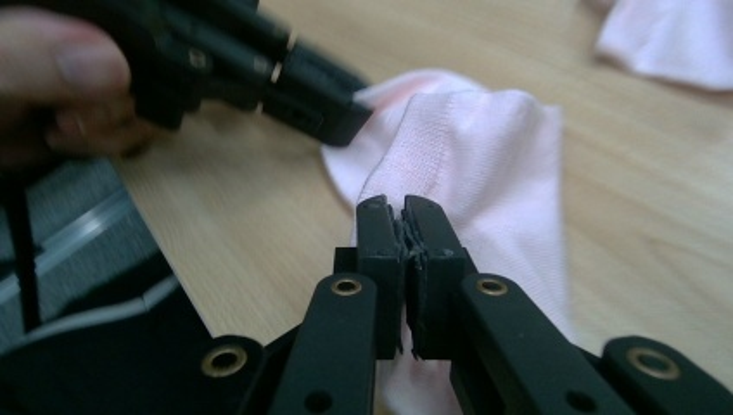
Range to the spot at pixel x=516, y=215? -> 4.9 in
How much is the distance from the spot at pixel x=516, y=215 to the spot at pixel x=268, y=291? -> 3.5 in
Where along the depth axis is the spot at pixel x=213, y=386, counting from the camera? -> 2.0 in
Judge whether the spot at pixel x=543, y=168 lies more than 10 in away from the camera. (Y/N) -> N
Which is at less depth: the spot at pixel x=457, y=256 or the spot at pixel x=75, y=135? -> The spot at pixel x=457, y=256
Tell me how far into the scene the spot at pixel x=573, y=165 sits, measured from the camera. -> 5.4 in
Depth to the spot at pixel x=268, y=291, please. -> 5.3 in
